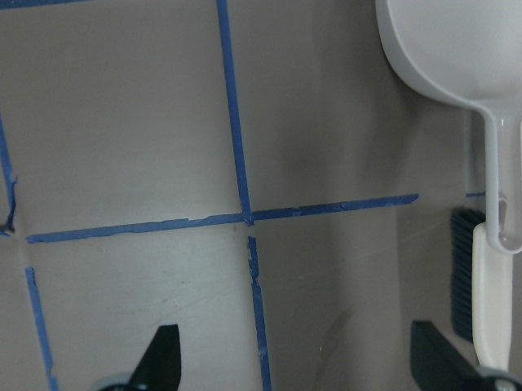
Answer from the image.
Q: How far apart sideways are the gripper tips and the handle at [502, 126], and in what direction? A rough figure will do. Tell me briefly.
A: Just about 8 in to the right.
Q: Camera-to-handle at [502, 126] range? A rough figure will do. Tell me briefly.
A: Roughly 13 in.
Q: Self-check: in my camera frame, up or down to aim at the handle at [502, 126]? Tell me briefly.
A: The answer is up.
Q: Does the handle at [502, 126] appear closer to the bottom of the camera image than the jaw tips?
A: No.
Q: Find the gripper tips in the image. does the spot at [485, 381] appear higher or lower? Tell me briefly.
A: The spot at [485, 381] is lower in the image.
